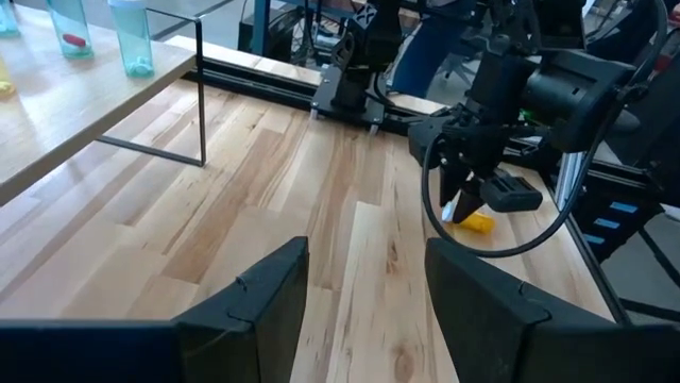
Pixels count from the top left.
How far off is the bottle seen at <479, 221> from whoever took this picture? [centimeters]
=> 44.1 cm
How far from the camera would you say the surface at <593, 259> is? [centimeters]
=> 45.7 cm
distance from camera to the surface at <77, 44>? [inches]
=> 11.4 in
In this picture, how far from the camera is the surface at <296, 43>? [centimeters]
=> 222.0 cm
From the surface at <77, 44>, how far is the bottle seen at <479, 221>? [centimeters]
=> 45.9 cm
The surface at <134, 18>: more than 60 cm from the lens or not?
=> no
